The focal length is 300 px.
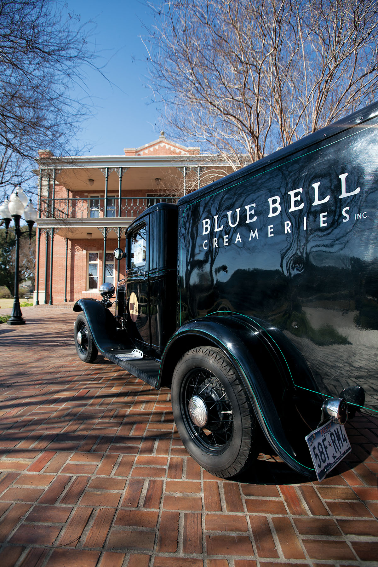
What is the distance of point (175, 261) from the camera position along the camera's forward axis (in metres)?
3.19

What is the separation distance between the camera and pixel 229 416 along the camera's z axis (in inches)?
82.0

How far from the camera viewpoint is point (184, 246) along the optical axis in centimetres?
287

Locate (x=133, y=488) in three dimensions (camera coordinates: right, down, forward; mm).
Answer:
(-343, 1269, 1891)

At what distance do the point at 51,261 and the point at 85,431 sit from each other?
1511 centimetres

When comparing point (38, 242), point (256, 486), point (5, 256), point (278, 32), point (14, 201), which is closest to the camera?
point (256, 486)

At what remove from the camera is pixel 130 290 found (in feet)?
13.7

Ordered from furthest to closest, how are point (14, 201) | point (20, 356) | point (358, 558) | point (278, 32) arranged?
point (14, 201), point (278, 32), point (20, 356), point (358, 558)

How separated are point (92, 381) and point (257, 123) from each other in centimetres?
691

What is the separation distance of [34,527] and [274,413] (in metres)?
1.40

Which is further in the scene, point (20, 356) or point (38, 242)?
point (38, 242)

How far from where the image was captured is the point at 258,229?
206cm

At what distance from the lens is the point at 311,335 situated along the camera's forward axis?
5.64ft

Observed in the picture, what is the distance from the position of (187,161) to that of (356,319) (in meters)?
12.0

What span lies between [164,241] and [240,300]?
1306mm

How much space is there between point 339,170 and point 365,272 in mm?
549

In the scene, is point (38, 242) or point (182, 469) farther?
point (38, 242)

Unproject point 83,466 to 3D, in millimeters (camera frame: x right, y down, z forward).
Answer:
(-733, 1266, 2107)

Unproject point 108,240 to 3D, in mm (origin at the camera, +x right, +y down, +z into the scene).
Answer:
(-4582, -2466, 17359)

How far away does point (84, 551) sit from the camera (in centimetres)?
143

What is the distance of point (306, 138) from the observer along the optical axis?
69.4 inches

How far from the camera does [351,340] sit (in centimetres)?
153

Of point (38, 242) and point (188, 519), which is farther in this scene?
point (38, 242)
